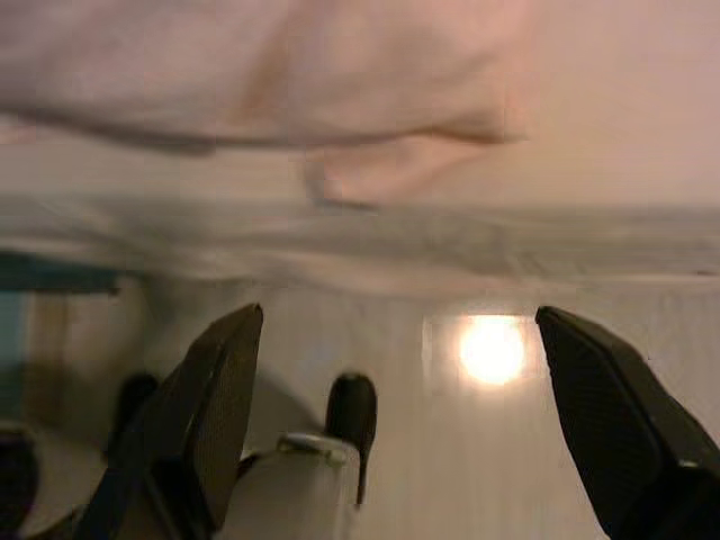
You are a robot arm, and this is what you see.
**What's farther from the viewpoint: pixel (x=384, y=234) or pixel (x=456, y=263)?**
Pixel (x=456, y=263).

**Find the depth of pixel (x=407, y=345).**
~26.0 inches.

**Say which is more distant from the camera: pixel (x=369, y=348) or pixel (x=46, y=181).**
Pixel (x=369, y=348).

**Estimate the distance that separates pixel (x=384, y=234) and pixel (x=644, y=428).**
~7.9 inches.

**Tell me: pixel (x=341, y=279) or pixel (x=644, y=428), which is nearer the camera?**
Pixel (x=644, y=428).

